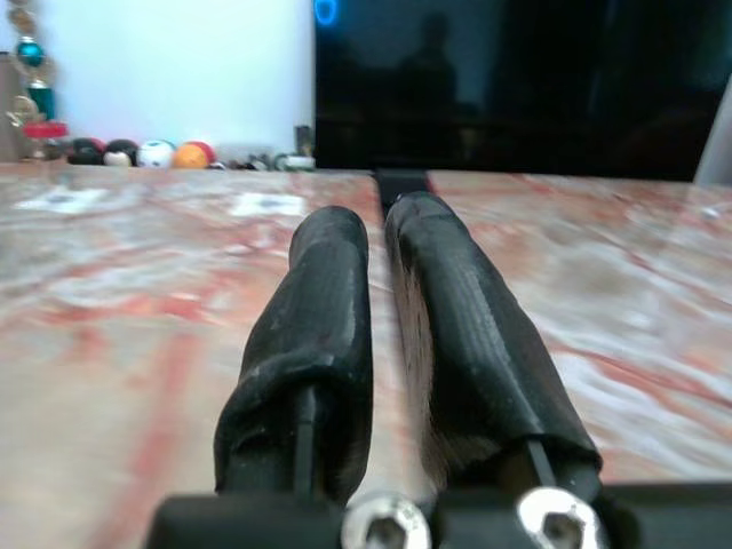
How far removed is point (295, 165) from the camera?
1.32 meters

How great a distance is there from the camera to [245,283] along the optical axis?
430mm

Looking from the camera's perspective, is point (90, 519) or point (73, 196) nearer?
point (90, 519)

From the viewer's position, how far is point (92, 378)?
0.983 feet

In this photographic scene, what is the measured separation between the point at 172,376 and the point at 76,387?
58mm

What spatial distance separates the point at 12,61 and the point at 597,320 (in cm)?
158.1

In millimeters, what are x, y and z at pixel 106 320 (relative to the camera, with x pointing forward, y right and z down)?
(362, -205, 40)

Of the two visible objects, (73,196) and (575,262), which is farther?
(73,196)

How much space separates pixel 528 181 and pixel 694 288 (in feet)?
1.34

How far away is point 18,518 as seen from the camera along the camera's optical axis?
0.685 feet

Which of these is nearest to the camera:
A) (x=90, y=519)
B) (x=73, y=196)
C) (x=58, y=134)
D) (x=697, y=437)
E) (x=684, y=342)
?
(x=90, y=519)

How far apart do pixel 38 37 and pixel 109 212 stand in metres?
1.00

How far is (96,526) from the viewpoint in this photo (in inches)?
8.12

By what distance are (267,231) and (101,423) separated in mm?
321

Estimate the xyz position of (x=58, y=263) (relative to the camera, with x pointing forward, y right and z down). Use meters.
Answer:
(0.454, -0.306, -0.007)

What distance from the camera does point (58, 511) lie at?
21.2cm

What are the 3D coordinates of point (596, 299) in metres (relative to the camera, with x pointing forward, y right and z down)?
(0.408, 0.207, 0.026)

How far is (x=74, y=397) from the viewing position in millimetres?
282

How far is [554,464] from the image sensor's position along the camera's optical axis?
65mm

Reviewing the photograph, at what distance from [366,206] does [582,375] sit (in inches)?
16.49

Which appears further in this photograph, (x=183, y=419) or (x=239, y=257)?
(x=239, y=257)

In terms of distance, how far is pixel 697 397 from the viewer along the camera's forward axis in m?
0.29

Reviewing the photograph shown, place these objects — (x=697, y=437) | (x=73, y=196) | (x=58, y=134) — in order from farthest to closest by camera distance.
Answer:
1. (x=58, y=134)
2. (x=73, y=196)
3. (x=697, y=437)
